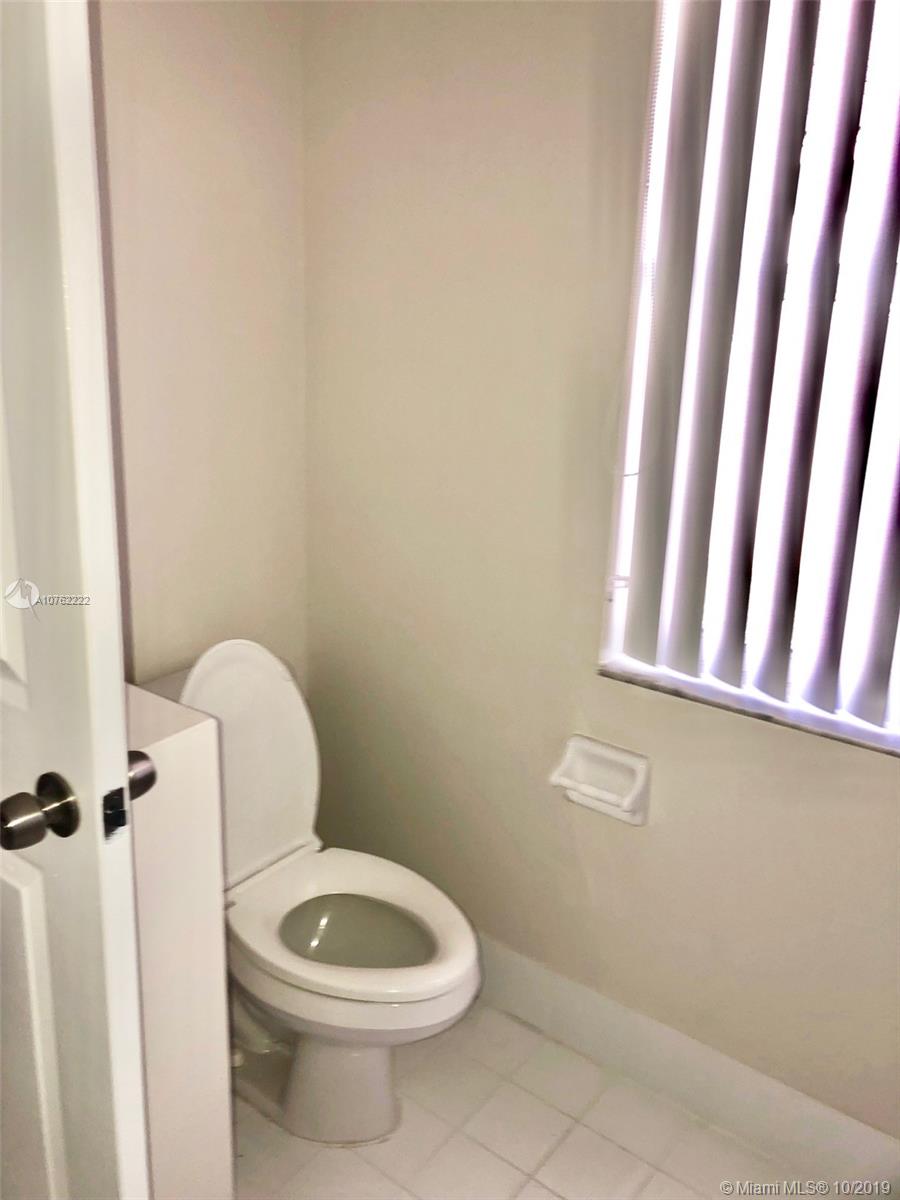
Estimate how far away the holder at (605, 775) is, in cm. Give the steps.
Edge pixels: (551, 772), (648, 807)
Actual span ≈ 18.8 cm
Apparent span = √((648 - 551)² + (807 - 772)²) = 103 px
Focal length ≈ 970 px
Distance from the camera = focal length · actual span / apparent span = 970 · 18.8 / 103 = 177.0 cm
